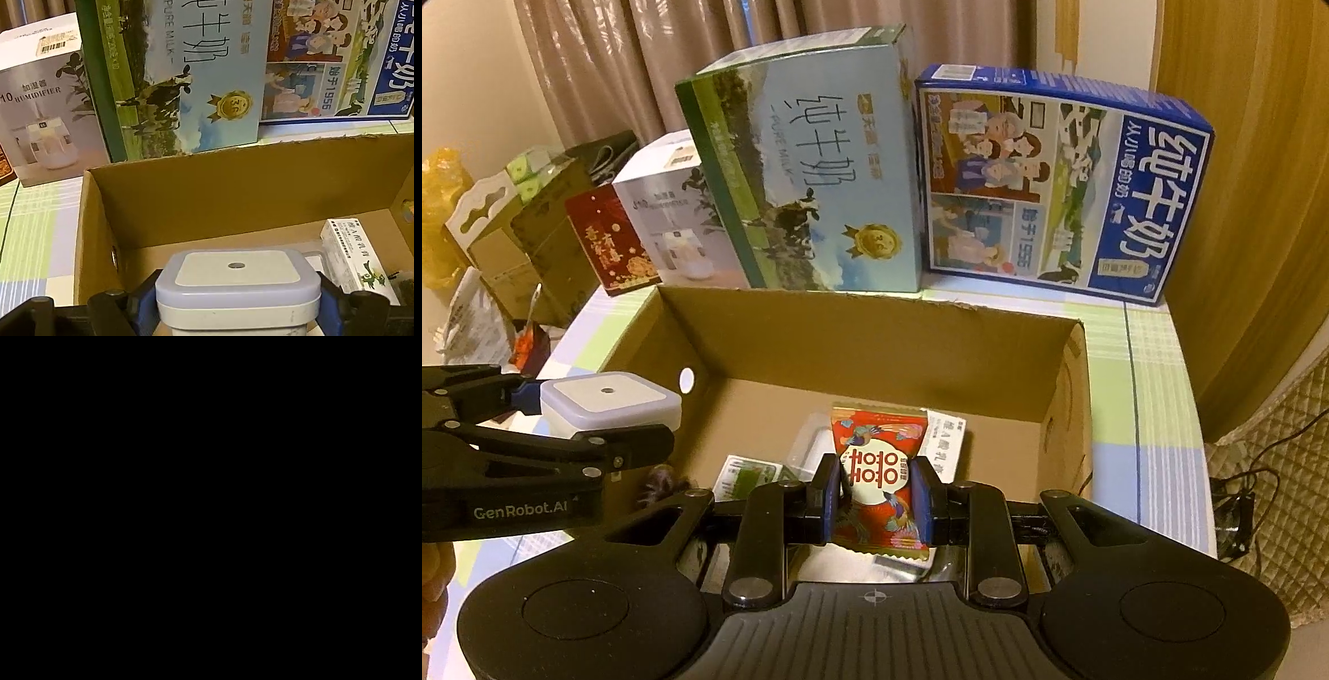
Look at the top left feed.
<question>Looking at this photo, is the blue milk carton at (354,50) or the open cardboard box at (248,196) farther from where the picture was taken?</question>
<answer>The blue milk carton</answer>
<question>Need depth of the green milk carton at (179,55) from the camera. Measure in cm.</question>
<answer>35.0cm</answer>
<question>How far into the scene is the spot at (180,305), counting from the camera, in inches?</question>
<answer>4.3in</answer>
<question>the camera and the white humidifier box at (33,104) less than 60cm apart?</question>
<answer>Yep</answer>
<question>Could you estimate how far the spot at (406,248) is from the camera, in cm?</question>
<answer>34.4cm</answer>
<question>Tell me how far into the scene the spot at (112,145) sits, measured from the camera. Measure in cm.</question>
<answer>41.5cm</answer>
